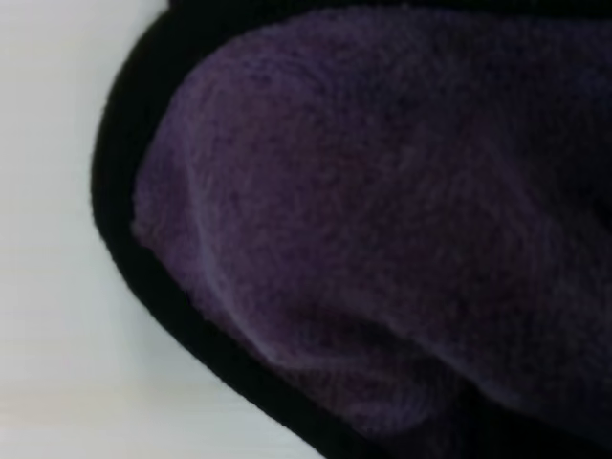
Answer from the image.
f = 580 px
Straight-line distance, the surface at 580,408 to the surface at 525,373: 13 mm.
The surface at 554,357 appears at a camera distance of 103 mm.
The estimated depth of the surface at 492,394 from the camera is 106 mm.
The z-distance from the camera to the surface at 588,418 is 107 mm.
